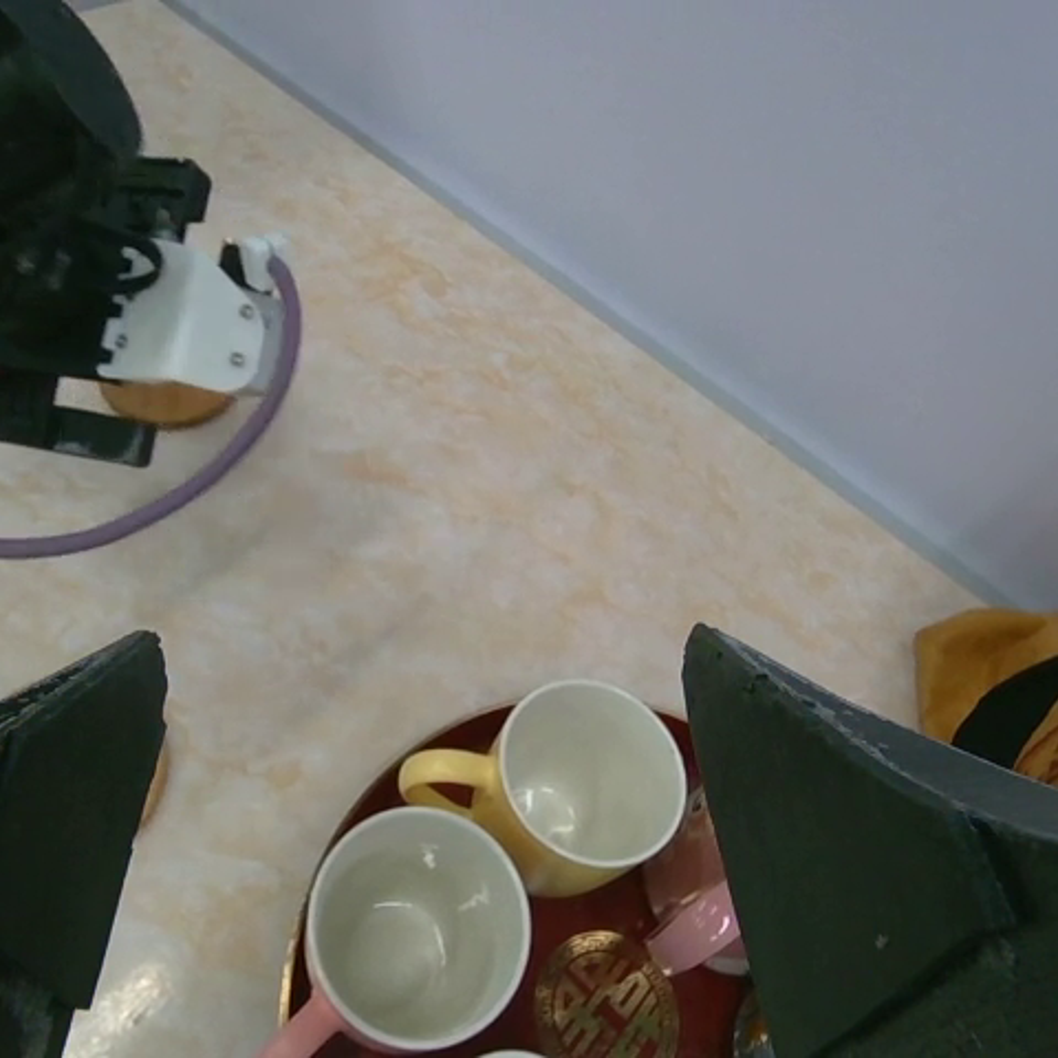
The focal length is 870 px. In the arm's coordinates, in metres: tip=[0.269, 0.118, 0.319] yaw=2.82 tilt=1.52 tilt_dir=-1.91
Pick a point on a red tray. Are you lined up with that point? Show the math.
Red tray: pixel (699, 1010)
Spot straight below the gripper: (318, 926)
Error right in the picture ≈ 0.191 m
Error up in the picture ≈ -0.009 m
Picture right, in the arm's axes = (cos(yaw), sin(yaw)) = (cos(2.82), sin(2.82)) = (-0.949, 0.316)
Picture up, in the arm's axes = (-sin(yaw), cos(yaw)) = (-0.316, -0.949)
Move = error right × picture right + error up × picture up = 0.191 × (-0.949, 0.316) + (-0.009) × (-0.316, -0.949) = (-0.178, 0.069) m
New position = tip + move = (0.269, 0.118) + (-0.178, 0.069) = (0.091, 0.187) m
Distance to move = √((-0.178)² + 0.069²) = 0.191 m
Lined up (within 0.02 m)? 0.191 ≥ 0.02, so no
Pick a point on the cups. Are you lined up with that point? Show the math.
Cups: pixel (583, 783)
Spot straight below the gripper: (318, 926)
Error right in the picture ≈ 0.129 m
Error up in the picture ≈ 0.085 m
Picture right, in the arm's axes = (cos(yaw), sin(yaw)) = (cos(2.82), sin(2.82)) = (-0.949, 0.316)
Picture up, in the arm's axes = (-sin(yaw), cos(yaw)) = (-0.316, -0.949)
Move = error right × picture right + error up × picture up = 0.129 × (-0.949, 0.316) + 0.085 × (-0.316, -0.949) = (-0.149, -0.040) m
New position = tip + move = (0.269, 0.118) + (-0.149, -0.040) = (0.120, 0.078) m
Distance to move = √((-0.149)² + (-0.040)²) = 0.154 m
Lined up (within 0.02 m)? 0.154 ≥ 0.02, so no
